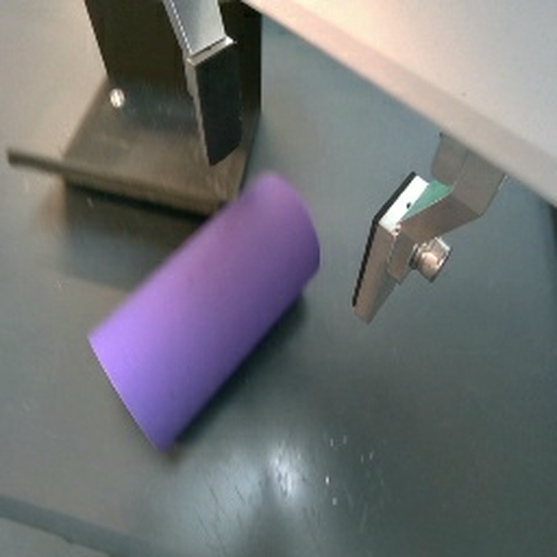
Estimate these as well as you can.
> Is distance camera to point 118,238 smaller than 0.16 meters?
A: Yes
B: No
B
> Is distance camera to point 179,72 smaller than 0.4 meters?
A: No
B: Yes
B
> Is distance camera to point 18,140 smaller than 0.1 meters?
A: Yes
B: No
B
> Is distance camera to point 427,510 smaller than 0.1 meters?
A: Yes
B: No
B
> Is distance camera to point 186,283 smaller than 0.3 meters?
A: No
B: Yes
B
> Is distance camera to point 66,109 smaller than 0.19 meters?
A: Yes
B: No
B
